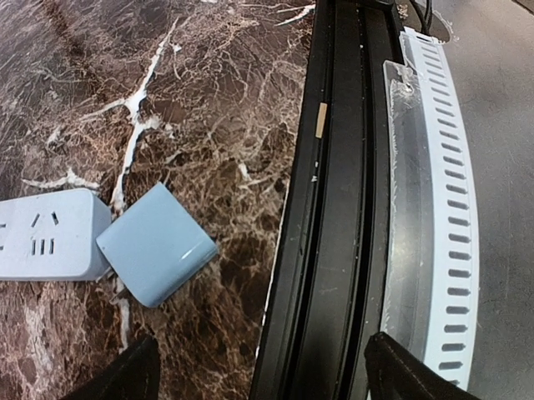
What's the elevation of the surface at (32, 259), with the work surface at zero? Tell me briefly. It's 2.8 cm up.
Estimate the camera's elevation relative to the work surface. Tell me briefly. It's 14.2 cm up.
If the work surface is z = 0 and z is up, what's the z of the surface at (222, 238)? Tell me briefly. It's 0.0 cm up.
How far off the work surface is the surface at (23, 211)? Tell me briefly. Its height is 2.8 cm.
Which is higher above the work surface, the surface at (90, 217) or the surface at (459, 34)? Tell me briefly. The surface at (90, 217) is higher.
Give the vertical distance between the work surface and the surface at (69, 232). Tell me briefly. Its height is 2.8 cm.
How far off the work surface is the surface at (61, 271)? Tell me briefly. Its height is 2.8 cm.
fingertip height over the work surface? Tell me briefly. The tips are 3.7 cm up.
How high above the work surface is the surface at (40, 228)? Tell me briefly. It's 2.8 cm up.
